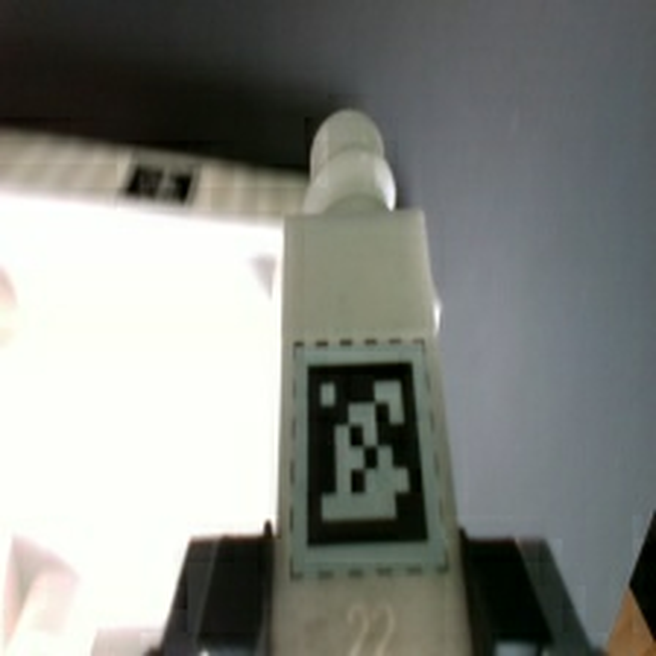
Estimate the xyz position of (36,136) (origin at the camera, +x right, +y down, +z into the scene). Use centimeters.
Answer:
(-10.8, -3.8, 16.8)

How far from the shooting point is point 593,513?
0.831 ft

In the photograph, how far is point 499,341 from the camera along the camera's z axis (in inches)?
8.47

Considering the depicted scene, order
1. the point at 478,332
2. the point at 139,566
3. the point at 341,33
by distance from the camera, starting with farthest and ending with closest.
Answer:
the point at 139,566 → the point at 478,332 → the point at 341,33

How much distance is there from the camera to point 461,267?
0.20m

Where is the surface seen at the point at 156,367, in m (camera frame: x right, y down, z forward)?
(-0.076, 0.011, 0.201)

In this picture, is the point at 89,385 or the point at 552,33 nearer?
the point at 552,33

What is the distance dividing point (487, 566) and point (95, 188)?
0.14 meters

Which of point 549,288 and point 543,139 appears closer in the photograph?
point 543,139

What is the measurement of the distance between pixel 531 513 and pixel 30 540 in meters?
0.25

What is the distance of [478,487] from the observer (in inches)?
9.50

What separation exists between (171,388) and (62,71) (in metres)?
0.08

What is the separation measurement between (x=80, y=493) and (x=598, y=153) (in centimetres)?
24.4

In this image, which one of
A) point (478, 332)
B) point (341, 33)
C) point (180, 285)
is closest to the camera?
point (341, 33)

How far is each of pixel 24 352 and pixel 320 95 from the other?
0.14m

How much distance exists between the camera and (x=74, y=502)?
0.22 m

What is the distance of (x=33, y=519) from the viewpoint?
0.718 ft

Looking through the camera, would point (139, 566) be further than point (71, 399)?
Yes

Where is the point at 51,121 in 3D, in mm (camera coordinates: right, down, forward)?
(-102, -41, 169)

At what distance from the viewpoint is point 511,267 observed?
0.670 ft

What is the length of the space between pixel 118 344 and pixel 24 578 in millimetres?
94

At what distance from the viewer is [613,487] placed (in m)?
0.25

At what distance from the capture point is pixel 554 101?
0.603 ft
